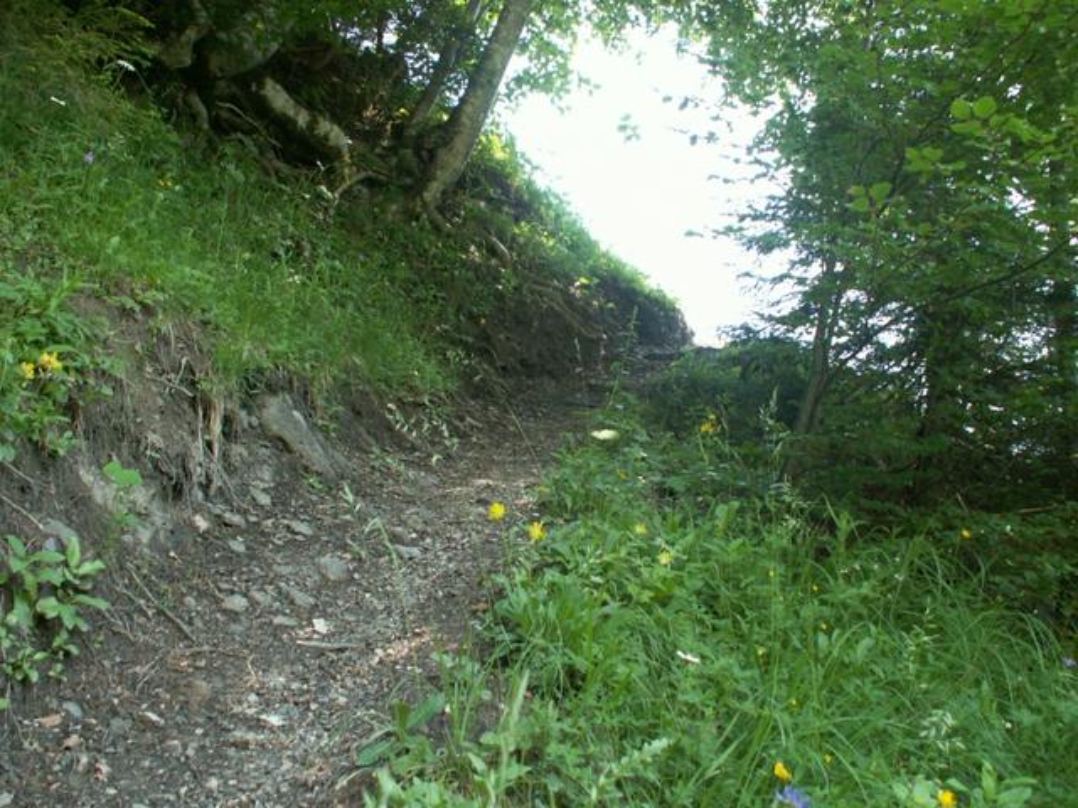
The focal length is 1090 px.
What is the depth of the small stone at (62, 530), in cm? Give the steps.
Opposite edges: (42, 523), (79, 538)
True size ≈ 9.3 cm
Size in pixels = √((79 − 42)² + (538 − 523)²) = 40 px
Depth = focal length × true size / size in pixels = 1090 × 9.3 / 40 = 253.4 cm
